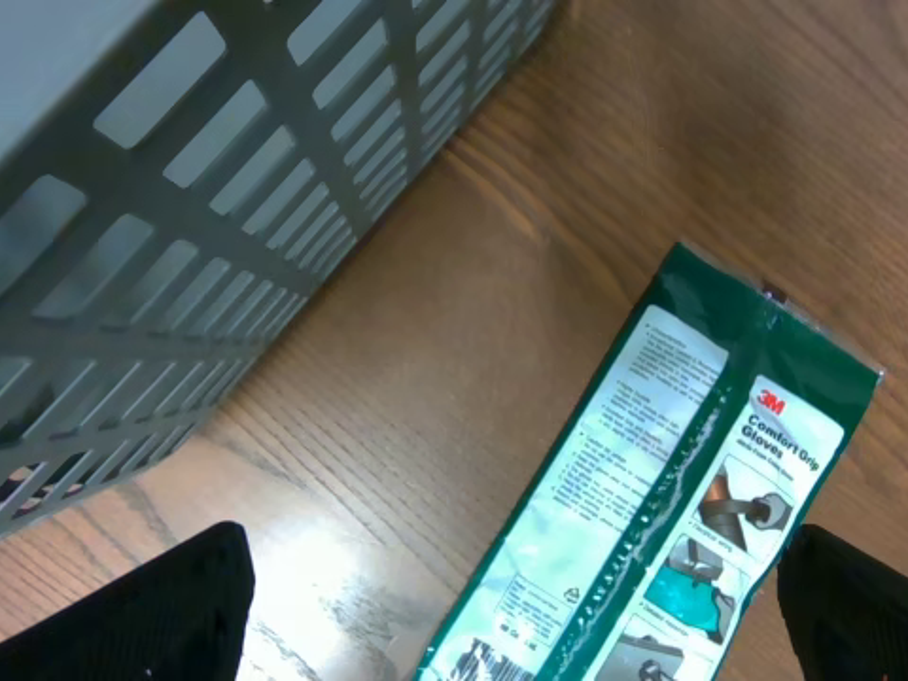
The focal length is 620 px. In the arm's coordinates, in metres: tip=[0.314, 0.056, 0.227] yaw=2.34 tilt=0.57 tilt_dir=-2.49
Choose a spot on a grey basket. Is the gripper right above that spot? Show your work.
Grey basket: pixel (114, 267)
Where the gripper would land: (473, 453)
Gap right in the image ≈ -0.081 m
Gap up in the image ≈ 0.052 m
Image right, in the arm's axes = (cos(yaw), sin(yaw)) = (cos(2.34), sin(2.34)) = (-0.696, 0.718)
Image up, in the arm's axes = (-sin(yaw), cos(yaw)) = (-0.718, -0.696)
Move = gap right * image right + gap up * image up = -0.081 * (-0.696, 0.718) + 0.052 * (-0.718, -0.696) = (0.019, -0.094) m
Goal = tip + move = (0.314, 0.056) + (0.019, -0.094) = (0.333, -0.038) m
Distance to move = sqrt(0.019^2 + (-0.094)^2) = 0.096 m
Lined up (within 0.02 m)? 0.096 >= 0.02, so no
